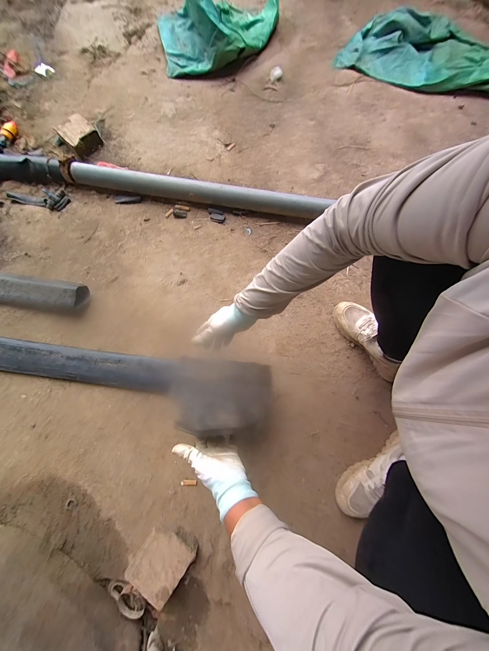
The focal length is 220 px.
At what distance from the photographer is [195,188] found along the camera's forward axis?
71.7cm

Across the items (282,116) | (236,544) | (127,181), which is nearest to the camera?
(236,544)

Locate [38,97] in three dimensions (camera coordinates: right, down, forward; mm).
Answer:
(-827, -919, 886)

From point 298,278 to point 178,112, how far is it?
996mm

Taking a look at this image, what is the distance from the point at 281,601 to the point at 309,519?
39.2cm

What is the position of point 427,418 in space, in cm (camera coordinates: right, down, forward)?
(17.7, 9.0, 21.3)

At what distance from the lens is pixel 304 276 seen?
339 millimetres

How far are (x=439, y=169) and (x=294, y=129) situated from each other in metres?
0.895

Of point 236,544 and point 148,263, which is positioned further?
point 148,263

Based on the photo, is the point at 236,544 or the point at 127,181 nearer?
the point at 236,544

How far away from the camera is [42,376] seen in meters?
0.621

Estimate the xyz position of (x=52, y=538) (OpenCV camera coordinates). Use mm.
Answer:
(-457, 507, 523)

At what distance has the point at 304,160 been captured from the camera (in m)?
0.812

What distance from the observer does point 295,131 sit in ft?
2.757

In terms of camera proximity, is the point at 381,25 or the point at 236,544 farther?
the point at 381,25

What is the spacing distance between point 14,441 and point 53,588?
0.347m

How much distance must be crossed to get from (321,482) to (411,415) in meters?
0.451

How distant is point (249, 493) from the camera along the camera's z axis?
0.346 metres

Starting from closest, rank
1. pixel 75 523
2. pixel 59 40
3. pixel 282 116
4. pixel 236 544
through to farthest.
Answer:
pixel 236 544
pixel 75 523
pixel 282 116
pixel 59 40

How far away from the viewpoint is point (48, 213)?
2.472ft

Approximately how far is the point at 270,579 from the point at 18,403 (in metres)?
0.755

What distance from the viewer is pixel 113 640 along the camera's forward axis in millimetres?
482

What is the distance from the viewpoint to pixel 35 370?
2.010ft
